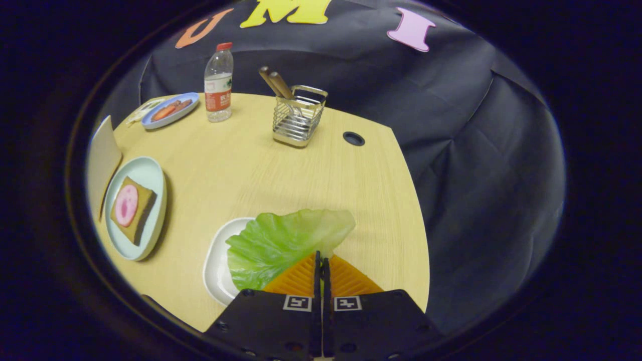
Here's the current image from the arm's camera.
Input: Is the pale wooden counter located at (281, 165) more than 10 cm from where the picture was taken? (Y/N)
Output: Y
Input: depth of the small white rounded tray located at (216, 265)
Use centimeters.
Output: Roughly 12.9 cm from the viewpoint.
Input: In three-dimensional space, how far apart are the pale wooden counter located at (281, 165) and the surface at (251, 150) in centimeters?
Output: Around 7.1 cm, point to point.
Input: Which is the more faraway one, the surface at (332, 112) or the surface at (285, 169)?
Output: the surface at (332, 112)
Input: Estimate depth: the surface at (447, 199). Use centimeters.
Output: Depth: 53.9 cm.
